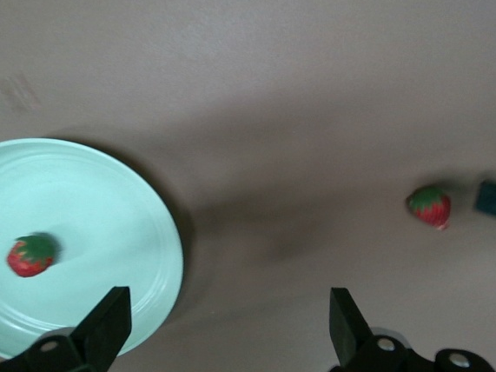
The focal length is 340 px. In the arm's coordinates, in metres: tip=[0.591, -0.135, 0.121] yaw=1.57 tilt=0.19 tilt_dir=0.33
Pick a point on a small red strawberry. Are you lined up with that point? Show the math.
Small red strawberry: pixel (30, 256)
Where the gripper would land: (230, 200)
Offset right in the image ≈ -0.154 m
Offset up in the image ≈ -0.027 m
Image right, in the arm's axes = (cos(yaw), sin(yaw)) = (cos(1.57), sin(1.57)) = (0.001, 1.000)
Image up, in the arm's axes = (-sin(yaw), cos(yaw)) = (-1.000, 0.001)
Move = offset right * image right + offset up * image up = -0.154 * (0.001, 1.000) + (-0.027) * (-1.000, 0.001) = (0.027, -0.154) m
Target = tip + move = (0.591, -0.135) + (0.027, -0.154) = (0.618, -0.289) m
Length of the move = sqrt(0.027^2 + (-0.154)^2) = 0.156 m
Lined up (within 0.02 m)? 0.156 >= 0.02, so no
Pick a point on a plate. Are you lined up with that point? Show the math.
Plate: pixel (62, 189)
Where the gripper would land: (230, 200)
Offset right in the image ≈ -0.135 m
Offset up in the image ≈ 0.018 m
Image right, in the arm's axes = (cos(yaw), sin(yaw)) = (cos(1.57), sin(1.57)) = (0.001, 1.000)
Image up, in the arm's axes = (-sin(yaw), cos(yaw)) = (-1.000, 0.001)
Move = offset right * image right + offset up * image up = -0.135 * (0.001, 1.000) + 0.018 * (-1.000, 0.001) = (-0.018, -0.135) m
Target = tip + move = (0.591, -0.135) + (-0.018, -0.135) = (0.573, -0.270) m
Length of the move = sqrt((-0.018)^2 + (-0.135)^2) = 0.136 m
Lined up (within 0.02 m)? 0.136 >= 0.02, so no
